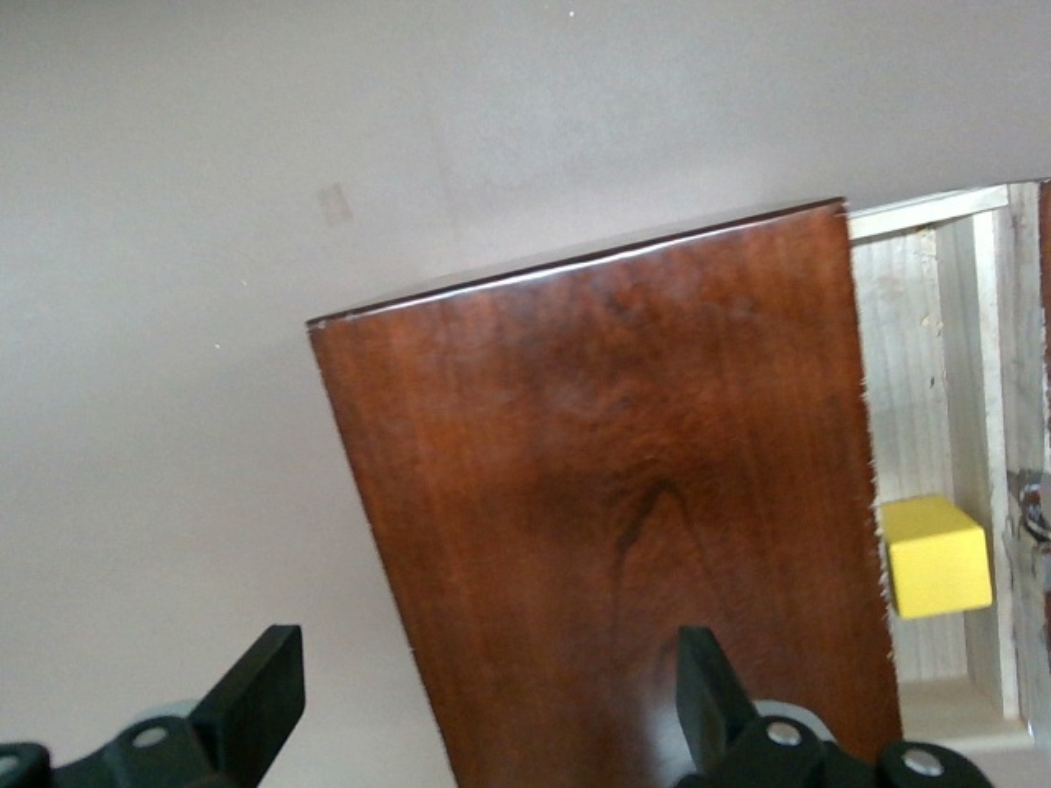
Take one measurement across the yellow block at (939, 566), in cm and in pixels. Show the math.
True span ≈ 6.6 cm
Endpoints: (928, 496), (946, 611)
Span in pixels = √((946 - 928)² + (611 - 496)²) = 116 px
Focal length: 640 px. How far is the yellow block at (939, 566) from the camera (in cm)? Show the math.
Distance = focal length × true span / span in pixels = 640 × 6.6 / 116 = 36.4 cm
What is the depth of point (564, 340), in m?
0.30
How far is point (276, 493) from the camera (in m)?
0.59
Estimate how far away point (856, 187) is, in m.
0.45
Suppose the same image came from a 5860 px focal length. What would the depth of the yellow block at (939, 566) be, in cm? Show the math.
Distance = focal length × true span / span in pixels = 5860 × 6.6 / 116 = 333.4 cm
